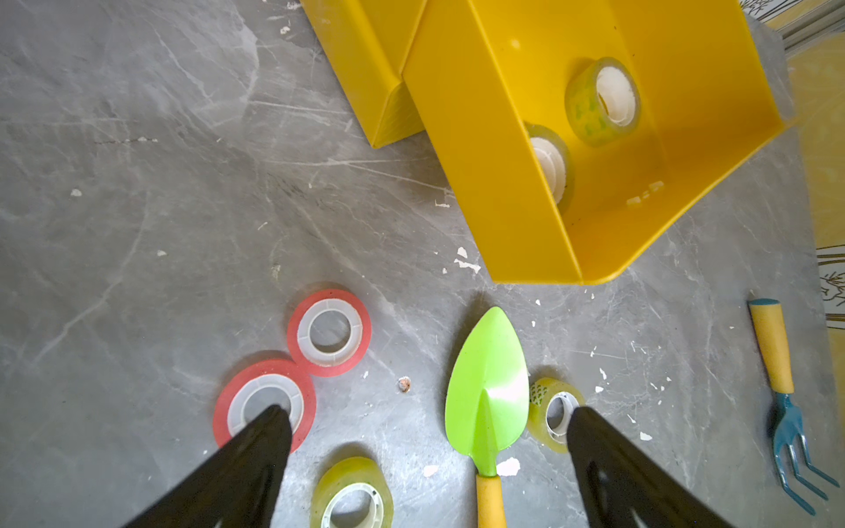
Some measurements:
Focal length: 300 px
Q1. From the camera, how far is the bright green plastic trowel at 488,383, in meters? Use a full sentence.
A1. The camera sees the bright green plastic trowel at 488,383 at a depth of 0.228 m.

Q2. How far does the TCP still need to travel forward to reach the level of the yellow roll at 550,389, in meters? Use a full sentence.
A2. The gripper's remaining advance to be level with the yellow roll at 550,389 is 0.099 m.

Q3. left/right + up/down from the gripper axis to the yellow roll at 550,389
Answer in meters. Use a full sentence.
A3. The alignment correction needed for the yellow roll at 550,389 in the tool frame is 0.098 m to the right and 0.103 m down.

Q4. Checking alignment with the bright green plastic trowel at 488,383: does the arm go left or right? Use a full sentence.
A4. To reach the bright green plastic trowel at 488,383, the hand has to go right.

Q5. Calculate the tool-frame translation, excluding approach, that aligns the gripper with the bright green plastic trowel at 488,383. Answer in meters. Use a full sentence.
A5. The alignment correction needed for the bright green plastic trowel at 488,383 in the gripper's own frame is 0.050 m to the right and 0.097 m down.

